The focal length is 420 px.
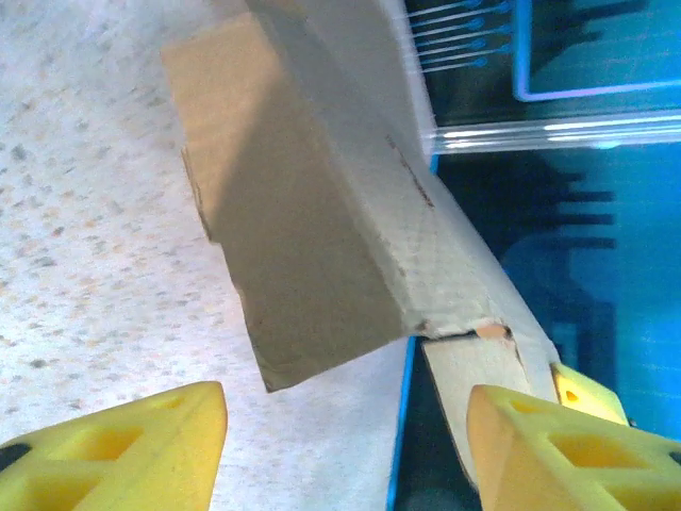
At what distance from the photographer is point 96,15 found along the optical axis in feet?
0.534

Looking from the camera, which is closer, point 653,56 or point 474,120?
point 653,56

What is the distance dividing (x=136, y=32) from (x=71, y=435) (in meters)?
0.176

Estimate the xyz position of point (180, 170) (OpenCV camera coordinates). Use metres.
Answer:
(-0.080, -0.042, 0.207)

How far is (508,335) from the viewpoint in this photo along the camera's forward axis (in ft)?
0.426

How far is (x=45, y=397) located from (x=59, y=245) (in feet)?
0.184

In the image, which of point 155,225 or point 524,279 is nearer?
point 155,225

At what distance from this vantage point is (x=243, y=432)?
26.3cm

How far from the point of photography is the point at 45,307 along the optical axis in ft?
0.491

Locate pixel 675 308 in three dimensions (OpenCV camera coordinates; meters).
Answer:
(0.498, 0.079, 0.610)

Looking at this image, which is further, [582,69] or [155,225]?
[582,69]

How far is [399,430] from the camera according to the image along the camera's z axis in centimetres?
62.9

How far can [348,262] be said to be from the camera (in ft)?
0.342

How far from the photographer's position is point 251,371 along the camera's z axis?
26.9cm

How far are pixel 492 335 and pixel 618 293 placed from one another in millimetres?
647

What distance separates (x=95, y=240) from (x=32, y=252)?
24 mm

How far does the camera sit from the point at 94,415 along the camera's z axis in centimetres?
7.3
